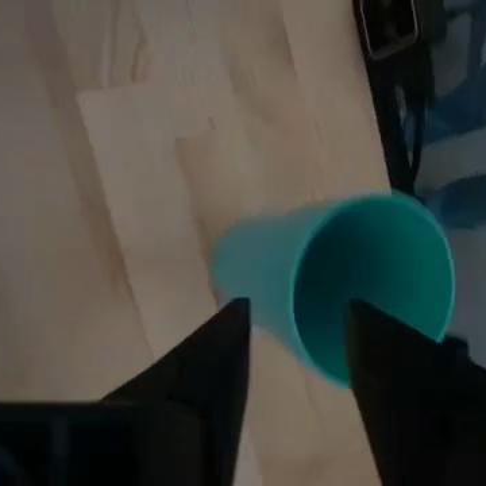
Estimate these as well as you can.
The fingertips would come level with the teal cup @ (350, 285) after a forward move of 117 mm.
With the gripper as reference, the teal cup @ (350, 285) sits to the right.
